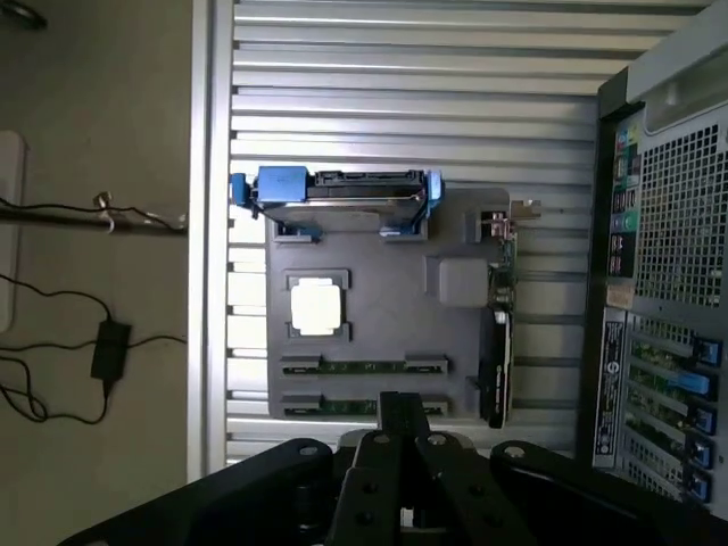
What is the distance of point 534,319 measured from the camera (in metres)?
0.41

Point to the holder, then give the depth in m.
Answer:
(375, 256), 0.398 m

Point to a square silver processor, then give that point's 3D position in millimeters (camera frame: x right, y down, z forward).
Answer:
(315, 306), at (-41, 24, 388)

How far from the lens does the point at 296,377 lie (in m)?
0.38

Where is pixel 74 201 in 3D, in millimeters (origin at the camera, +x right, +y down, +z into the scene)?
(-840, -223, 1290)

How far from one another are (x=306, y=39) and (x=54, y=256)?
1.23m

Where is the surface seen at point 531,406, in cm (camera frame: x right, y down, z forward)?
(15.6, 11.8, 41.1)

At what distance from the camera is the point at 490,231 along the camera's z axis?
1.147ft

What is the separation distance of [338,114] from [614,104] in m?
0.23

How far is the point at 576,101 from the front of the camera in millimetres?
398

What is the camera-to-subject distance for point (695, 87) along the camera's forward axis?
0.29 m

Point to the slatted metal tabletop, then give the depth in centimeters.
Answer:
[397,92], 40.3 centimeters

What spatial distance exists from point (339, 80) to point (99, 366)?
48.01 inches

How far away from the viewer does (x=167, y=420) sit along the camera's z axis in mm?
1294

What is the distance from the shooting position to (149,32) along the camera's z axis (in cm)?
126.4

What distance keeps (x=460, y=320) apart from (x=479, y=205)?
0.10 metres

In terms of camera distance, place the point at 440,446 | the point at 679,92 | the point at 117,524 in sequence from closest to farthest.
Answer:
the point at 117,524 → the point at 440,446 → the point at 679,92

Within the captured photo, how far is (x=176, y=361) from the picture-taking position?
128.1 centimetres

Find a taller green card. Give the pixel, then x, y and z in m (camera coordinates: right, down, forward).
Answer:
(498, 352), at (0.099, 0.054, 0.327)

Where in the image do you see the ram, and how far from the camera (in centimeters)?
(361, 366), 39.9 centimeters

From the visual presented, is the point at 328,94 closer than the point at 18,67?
Yes

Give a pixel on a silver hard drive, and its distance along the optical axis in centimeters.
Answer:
(334, 188), 25.0 centimeters
